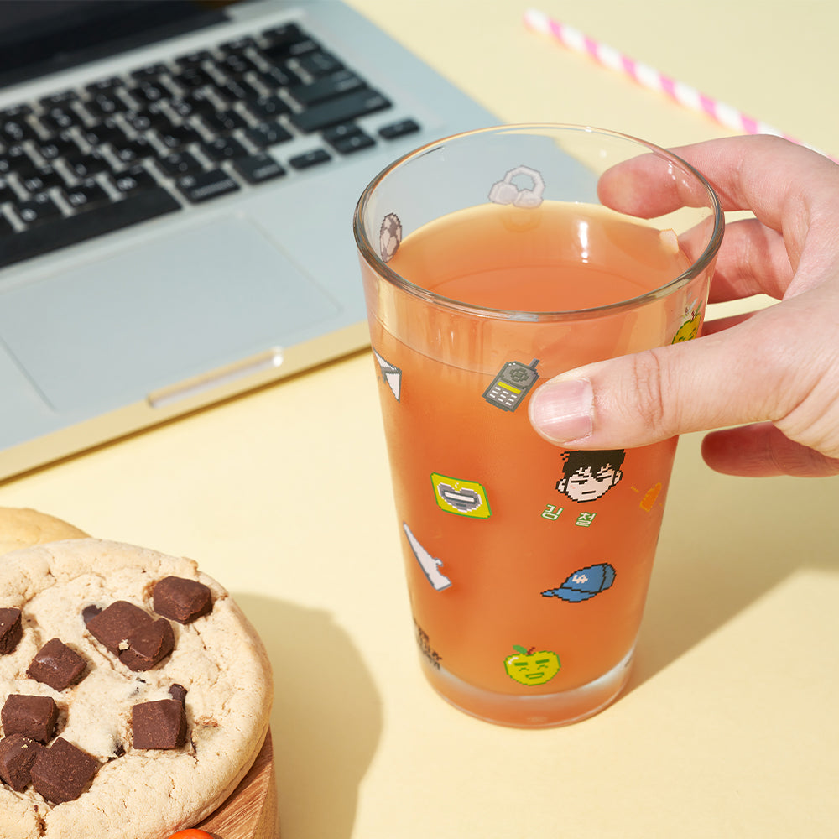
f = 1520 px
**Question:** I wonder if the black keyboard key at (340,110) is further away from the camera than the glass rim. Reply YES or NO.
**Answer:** YES

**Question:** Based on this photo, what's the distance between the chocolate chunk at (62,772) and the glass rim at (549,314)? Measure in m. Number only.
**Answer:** 0.137

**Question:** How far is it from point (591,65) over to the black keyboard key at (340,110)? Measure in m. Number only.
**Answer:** 0.142

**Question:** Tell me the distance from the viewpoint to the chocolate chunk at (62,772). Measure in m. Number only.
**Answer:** 0.313

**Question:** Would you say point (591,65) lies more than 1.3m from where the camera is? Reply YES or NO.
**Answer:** NO

